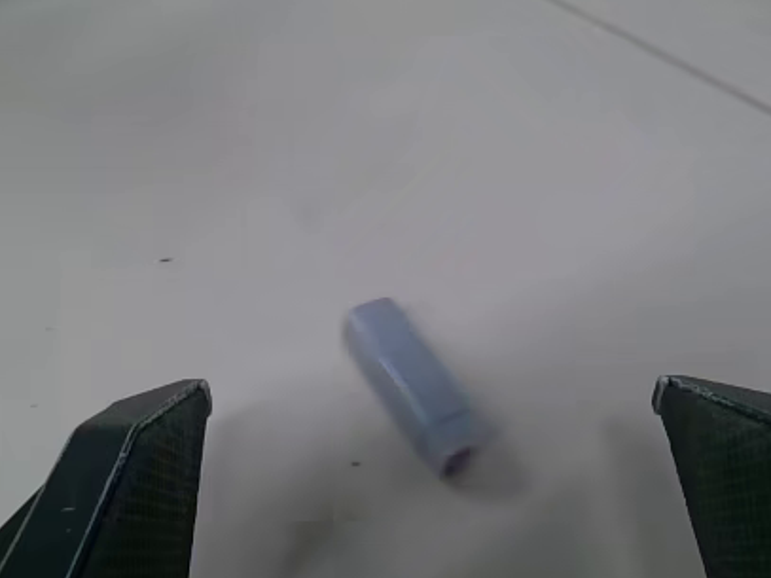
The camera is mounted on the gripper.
Query: Work out how far the cap @ x=413, y=391 is from the camera's viewpoint. No need to be exact.
Result: Approx. 12 cm
